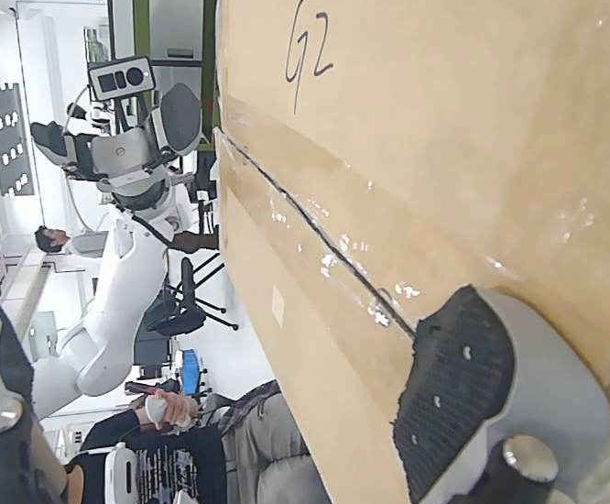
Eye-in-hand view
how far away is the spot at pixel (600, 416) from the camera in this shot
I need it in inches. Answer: 2.8
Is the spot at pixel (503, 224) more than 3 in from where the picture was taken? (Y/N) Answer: Y
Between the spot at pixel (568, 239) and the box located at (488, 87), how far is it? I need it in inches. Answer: 1.3
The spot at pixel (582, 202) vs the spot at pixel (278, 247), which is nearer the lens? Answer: spot at pixel (582, 202)
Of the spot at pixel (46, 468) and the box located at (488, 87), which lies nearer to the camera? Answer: spot at pixel (46, 468)
